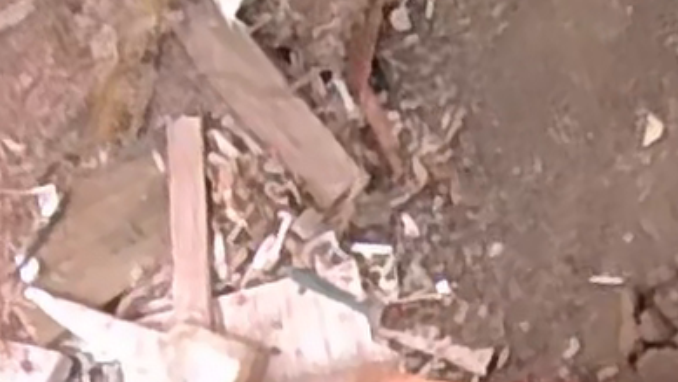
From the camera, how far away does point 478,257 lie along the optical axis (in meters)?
0.787

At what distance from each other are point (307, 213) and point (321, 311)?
6.5 centimetres

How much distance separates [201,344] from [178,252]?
0.251ft

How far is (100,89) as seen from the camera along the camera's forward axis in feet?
2.857

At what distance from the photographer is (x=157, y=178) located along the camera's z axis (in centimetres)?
85.9

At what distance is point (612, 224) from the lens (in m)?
0.749

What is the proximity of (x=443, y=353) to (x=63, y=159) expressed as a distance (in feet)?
0.950

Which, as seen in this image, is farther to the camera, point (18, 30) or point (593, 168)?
point (18, 30)

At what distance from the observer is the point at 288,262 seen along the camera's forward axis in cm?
81.2

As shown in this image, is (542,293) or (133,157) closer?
(542,293)

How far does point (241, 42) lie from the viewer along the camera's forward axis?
0.860m

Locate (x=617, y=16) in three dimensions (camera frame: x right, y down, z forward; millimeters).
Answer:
(174, -109, 800)

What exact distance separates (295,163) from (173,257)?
0.100m

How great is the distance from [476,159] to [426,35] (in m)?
0.100

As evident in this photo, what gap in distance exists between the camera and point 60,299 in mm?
815

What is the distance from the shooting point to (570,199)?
758 mm

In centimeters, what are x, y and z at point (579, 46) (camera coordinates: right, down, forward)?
(15.2, -9.1, 81.0)

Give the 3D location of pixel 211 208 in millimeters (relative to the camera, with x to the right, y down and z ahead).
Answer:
(-83, 11, 832)

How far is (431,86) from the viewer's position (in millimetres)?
850

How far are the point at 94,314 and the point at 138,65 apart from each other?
0.178 m
